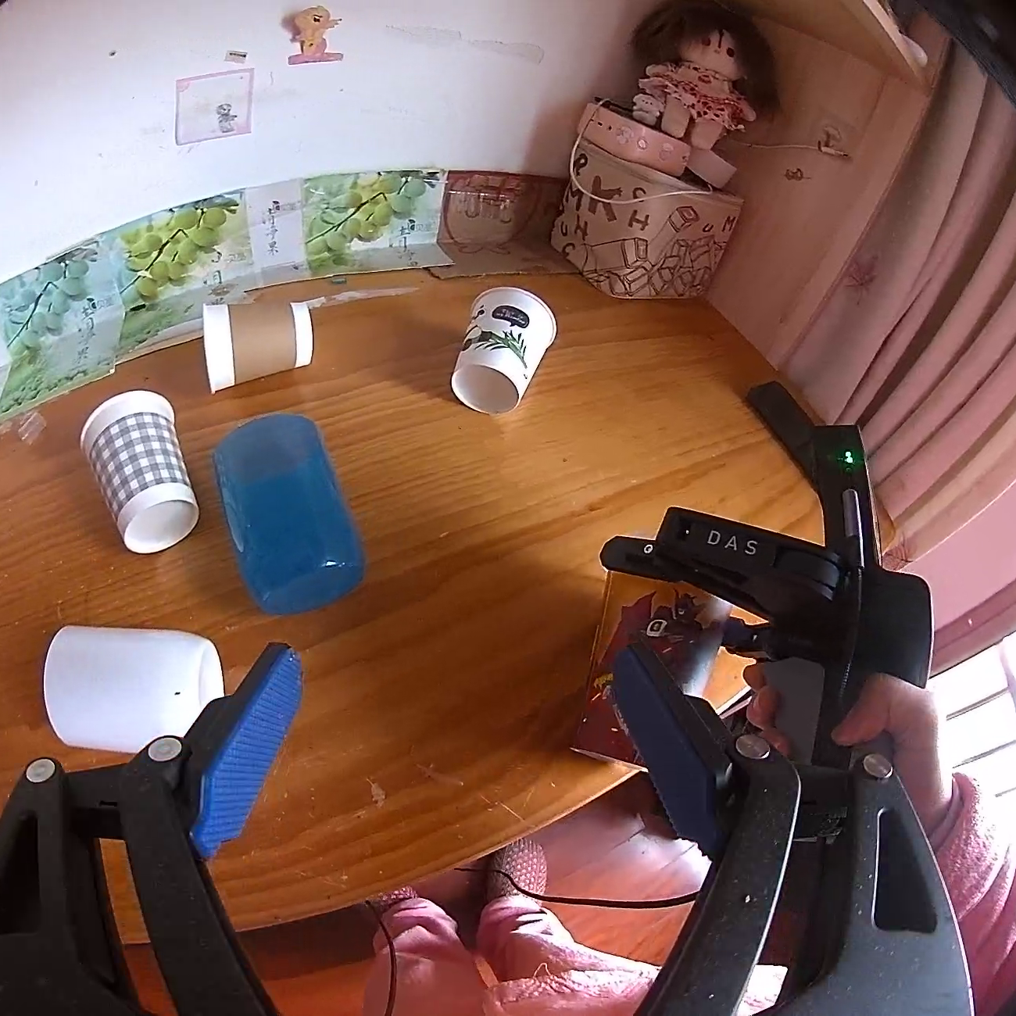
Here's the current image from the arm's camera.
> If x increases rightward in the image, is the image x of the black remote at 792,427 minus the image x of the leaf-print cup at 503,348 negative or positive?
positive
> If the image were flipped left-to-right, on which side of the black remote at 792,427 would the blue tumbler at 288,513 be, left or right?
right
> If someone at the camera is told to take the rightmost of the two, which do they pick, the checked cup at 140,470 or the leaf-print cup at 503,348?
the leaf-print cup
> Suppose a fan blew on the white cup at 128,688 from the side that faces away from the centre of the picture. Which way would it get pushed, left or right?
right
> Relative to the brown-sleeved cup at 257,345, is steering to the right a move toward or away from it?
away from
